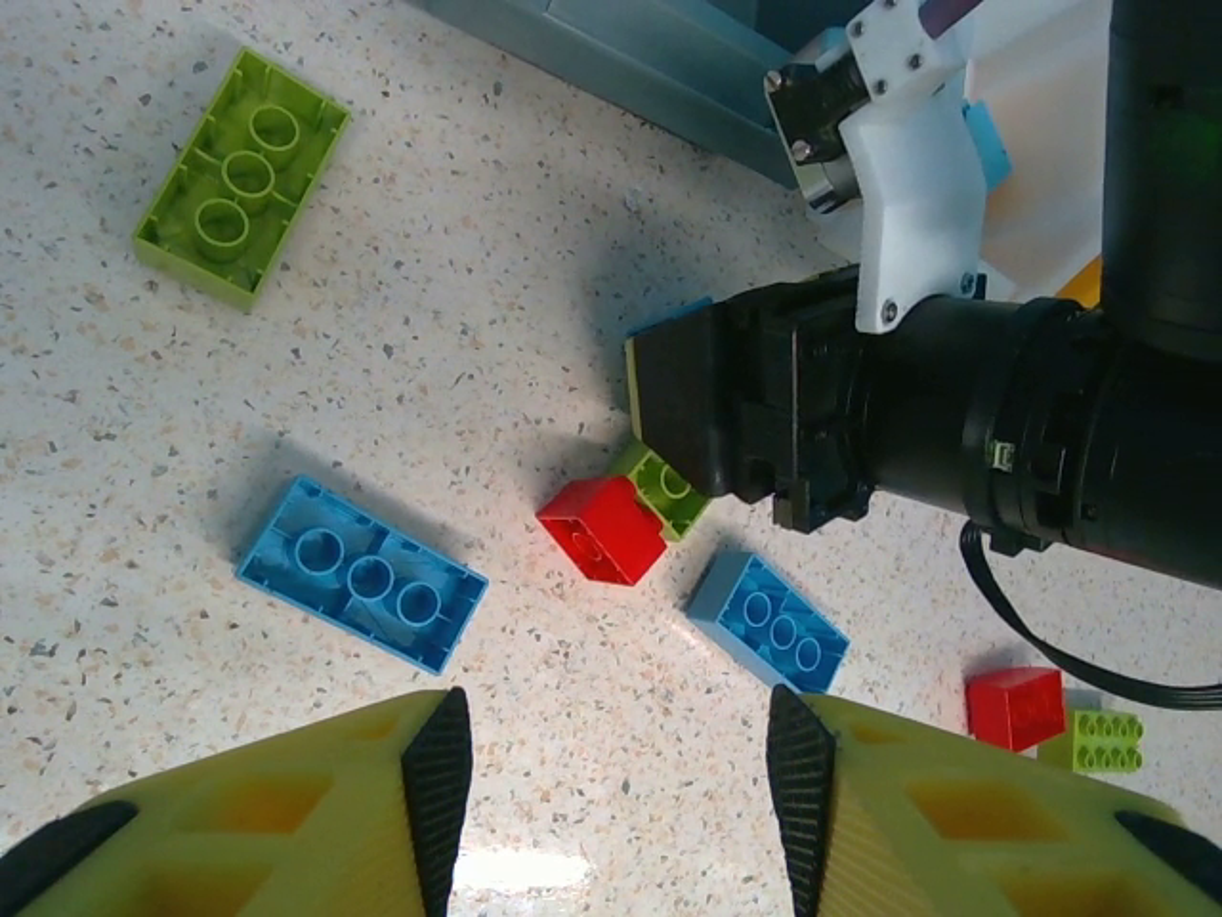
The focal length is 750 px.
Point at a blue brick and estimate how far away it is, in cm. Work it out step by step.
Pixel: (319, 554)
Edge pixels: (266, 524), (461, 633)
Apparent span = sqrt((461 - 266)**2 + (633 - 524)**2) = 223 px
True span ~ 6.3 cm
Distance = focal length * true span / apparent span = 750 * 6.3 / 223 = 21.2 cm
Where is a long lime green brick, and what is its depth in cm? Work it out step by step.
Pixel: (222, 214)
Edge pixels: (186, 281), (299, 82)
Apparent span = sqrt((299 - 186)**2 + (281 - 82)**2) = 229 px
True span ~ 6.5 cm
Distance = focal length * true span / apparent span = 750 * 6.5 / 229 = 21.3 cm
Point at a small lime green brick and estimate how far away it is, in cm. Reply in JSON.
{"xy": [1100, 740], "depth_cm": 39.4}
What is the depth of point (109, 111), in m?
0.20
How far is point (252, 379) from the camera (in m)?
0.22
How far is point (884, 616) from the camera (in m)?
0.34
